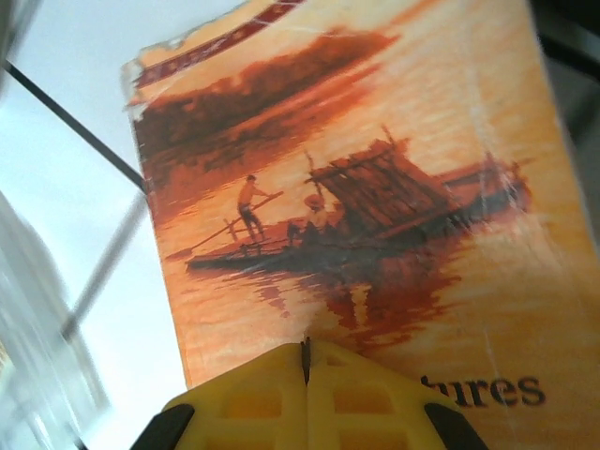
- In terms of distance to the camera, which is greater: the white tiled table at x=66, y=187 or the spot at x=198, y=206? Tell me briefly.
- The white tiled table at x=66, y=187, it's more distant.
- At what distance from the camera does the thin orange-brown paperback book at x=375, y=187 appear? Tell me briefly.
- About 10.3 centimeters.
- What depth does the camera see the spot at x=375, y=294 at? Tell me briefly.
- Maybe 10.2 centimeters.
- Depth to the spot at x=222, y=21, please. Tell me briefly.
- I'd estimate 12.2 centimeters.
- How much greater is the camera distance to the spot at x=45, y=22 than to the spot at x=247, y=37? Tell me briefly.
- Roughly 3.5 centimeters.
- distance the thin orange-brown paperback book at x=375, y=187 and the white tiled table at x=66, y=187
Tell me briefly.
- approx 12.3 centimeters
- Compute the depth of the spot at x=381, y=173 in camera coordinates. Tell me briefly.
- About 10.3 centimeters.
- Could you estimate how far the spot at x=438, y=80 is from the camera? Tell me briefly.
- About 9.7 centimeters.
